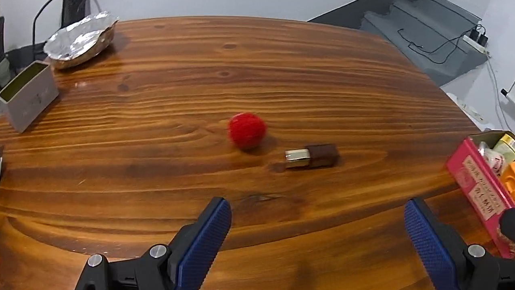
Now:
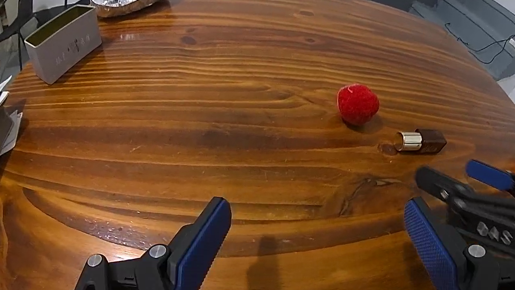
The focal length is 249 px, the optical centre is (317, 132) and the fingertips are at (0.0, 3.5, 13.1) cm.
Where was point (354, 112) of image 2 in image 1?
[239, 138]
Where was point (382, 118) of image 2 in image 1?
[278, 139]
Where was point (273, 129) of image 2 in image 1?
[178, 159]
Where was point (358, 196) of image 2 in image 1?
[240, 210]
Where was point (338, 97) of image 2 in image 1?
[228, 126]
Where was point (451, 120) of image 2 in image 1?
[361, 131]
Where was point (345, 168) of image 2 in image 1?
[231, 187]
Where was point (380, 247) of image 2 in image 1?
[259, 254]
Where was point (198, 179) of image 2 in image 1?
[121, 202]
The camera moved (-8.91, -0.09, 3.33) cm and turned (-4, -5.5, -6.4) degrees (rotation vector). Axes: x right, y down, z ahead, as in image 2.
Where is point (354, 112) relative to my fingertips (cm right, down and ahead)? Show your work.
Match in image 1: (239, 138)
Lens distortion: small
Without the rotation = (239, 138) rotated by (4, 5.5, 6.4) degrees = (265, 113)
Shift in x = 265 - 354 = -89 px
Pixels from centre = 265 - 317 = -52 px
Depth = (focal length × move right - pixels from centre × move ahead) / shift = (249 × (-8.91) - (-52) × 3.33) / (-89) = (-2218.59 - (-173.16)) / (-89) = -2045.43 / (-89) = 23.0 cm
Right of the camera = (x - centre x) × depth / focal length = (354 - 317) × 23.0 / 249 = 3.4 cm
Down from the camera = (y - centre y) × depth / focal length = (112 - 132) × 23.0 / 249 = -1.8 cm
From the fingertips = (right, down, depth) - fingertips = (3.4, -1.8, 23.0) - (0.0, 3.5, 13.1) = (3.4, -5.3, 9.9) cm
Between the fingers? no
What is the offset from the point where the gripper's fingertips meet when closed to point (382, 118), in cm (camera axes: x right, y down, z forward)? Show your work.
Match in image 1: (278, 139)
Lens distortion: small
Without the rotation = (278, 139) rotated by (4, 5.5, 6.4) degrees = (303, 119)
Shift in x = 303 - 382 = -79 px
Pixels from centre = 303 - 317 = -14 px
Depth = (focal length × move right - pixels from centre × move ahead) / shift = (249 × (-8.91) - (-14) × 3.33) / (-79) = (-2218.59 - (-46.62)) / (-79) = -2171.97 / (-79) = 27.5 cm
Right of the camera ≈ 7.4 cm
Down from the camera ≈ -1.5 cm
From the fingertips = (right, down, depth) - fingertips = (7.4, -1.5, 27.5) - (0.0, 3.5, 13.1) = (7.4, -5.0, 14.4) cm
Between the fingers? no
